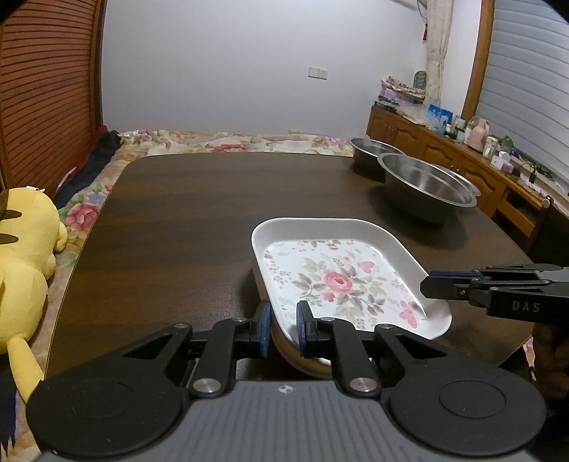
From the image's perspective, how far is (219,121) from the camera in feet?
6.251

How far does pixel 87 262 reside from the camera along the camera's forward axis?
0.202m

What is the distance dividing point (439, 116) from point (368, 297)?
6.790ft

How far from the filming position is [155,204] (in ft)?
0.952

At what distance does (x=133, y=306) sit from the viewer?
6.98 inches

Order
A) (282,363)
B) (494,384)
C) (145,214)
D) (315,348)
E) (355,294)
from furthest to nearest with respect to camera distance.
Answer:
(145,214), (355,294), (282,363), (315,348), (494,384)

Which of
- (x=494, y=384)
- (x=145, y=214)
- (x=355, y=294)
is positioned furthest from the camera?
(x=145, y=214)

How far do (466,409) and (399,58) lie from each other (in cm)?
268.4

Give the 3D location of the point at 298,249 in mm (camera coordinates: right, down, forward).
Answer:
(8, 3, 229)

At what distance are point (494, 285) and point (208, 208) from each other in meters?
0.294

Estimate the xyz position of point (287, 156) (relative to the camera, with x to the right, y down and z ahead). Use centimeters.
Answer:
(-0.2, -16.4, 46.8)

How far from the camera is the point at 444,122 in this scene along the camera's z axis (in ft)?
4.823

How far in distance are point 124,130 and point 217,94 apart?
815 mm

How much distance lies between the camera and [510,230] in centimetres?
115.6

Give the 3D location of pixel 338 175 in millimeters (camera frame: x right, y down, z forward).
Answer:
(83, -118, 431)

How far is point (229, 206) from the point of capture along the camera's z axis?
30.8 centimetres

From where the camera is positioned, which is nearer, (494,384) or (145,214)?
(494,384)

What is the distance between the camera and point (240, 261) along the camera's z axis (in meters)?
0.236

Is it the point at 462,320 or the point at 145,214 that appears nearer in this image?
the point at 462,320

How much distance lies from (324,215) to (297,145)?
1.153m

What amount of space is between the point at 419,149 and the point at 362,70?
917 mm

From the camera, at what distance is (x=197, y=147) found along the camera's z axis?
1164mm
